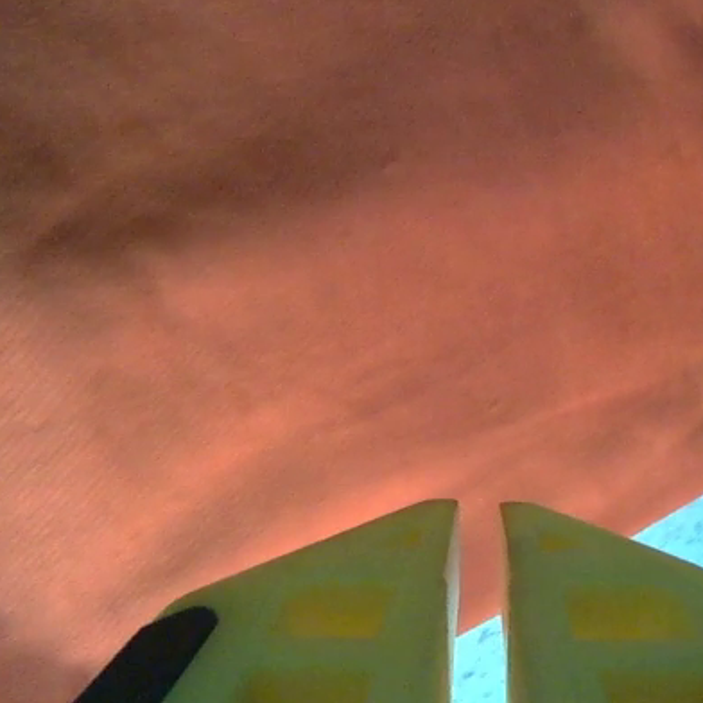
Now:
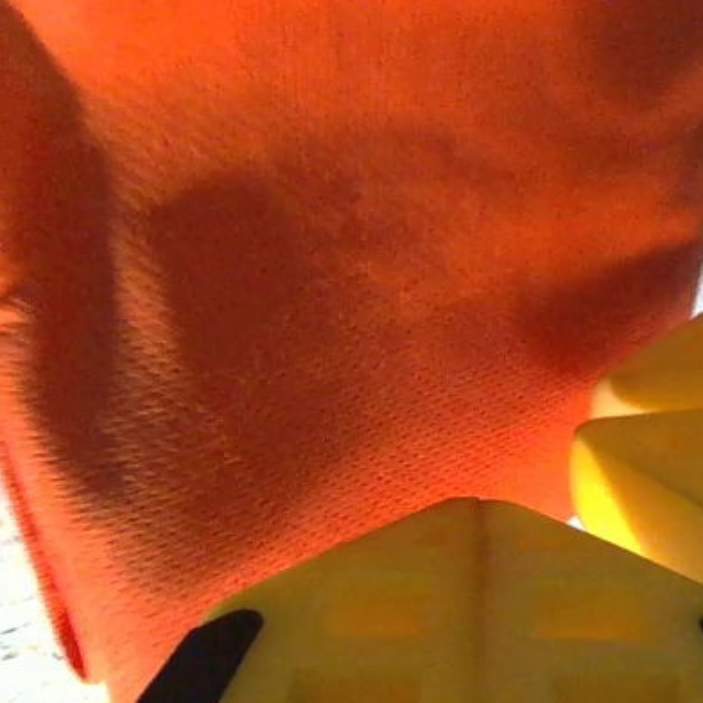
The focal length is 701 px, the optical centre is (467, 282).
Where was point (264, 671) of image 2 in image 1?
on the gripper
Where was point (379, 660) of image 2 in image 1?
on the gripper
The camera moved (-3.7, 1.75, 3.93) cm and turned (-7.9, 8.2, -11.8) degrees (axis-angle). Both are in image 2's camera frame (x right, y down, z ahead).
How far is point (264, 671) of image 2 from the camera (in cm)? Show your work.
Same point in image 1: it moves with the camera, so can't triangulate
Depth by eye ~ 5.5 cm
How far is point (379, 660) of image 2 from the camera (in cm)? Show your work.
Same point in image 1: it moves with the camera, so can't triangulate
Depth by eye ~ 5.7 cm
